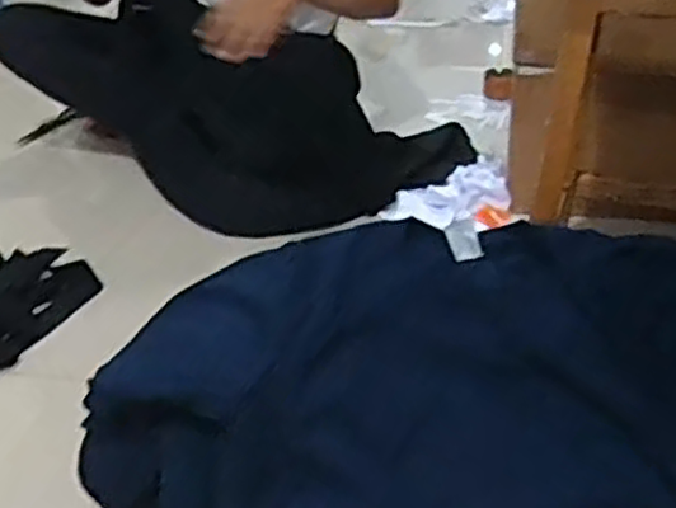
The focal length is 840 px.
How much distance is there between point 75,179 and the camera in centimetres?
154.0

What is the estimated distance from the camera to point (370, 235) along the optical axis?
0.85 meters

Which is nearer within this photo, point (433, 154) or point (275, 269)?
point (275, 269)

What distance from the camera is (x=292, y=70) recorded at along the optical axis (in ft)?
4.85

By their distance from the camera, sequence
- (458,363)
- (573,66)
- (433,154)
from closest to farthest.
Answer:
1. (458,363)
2. (573,66)
3. (433,154)

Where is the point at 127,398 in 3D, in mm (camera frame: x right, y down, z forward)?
(-181, 126, 775)

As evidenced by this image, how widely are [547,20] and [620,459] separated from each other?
0.69 m

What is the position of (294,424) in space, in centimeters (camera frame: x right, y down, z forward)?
(-3.6, 14.8, 74.3)

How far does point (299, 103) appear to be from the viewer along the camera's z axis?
1.51 m

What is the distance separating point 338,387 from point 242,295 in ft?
0.46

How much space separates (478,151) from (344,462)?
3.217 feet

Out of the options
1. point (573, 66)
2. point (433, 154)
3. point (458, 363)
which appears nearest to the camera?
point (458, 363)

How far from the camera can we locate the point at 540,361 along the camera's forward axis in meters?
0.79

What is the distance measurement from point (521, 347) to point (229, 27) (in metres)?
0.76

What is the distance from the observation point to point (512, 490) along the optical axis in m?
0.74

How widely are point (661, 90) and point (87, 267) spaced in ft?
2.80

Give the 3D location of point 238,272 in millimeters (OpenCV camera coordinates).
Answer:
(-96, 18, 863)

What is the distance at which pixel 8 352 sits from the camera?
3.789ft

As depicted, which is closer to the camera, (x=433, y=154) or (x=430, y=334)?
(x=430, y=334)

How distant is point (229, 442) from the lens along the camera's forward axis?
0.73 meters

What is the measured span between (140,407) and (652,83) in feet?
2.67

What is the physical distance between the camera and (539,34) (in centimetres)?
120.4
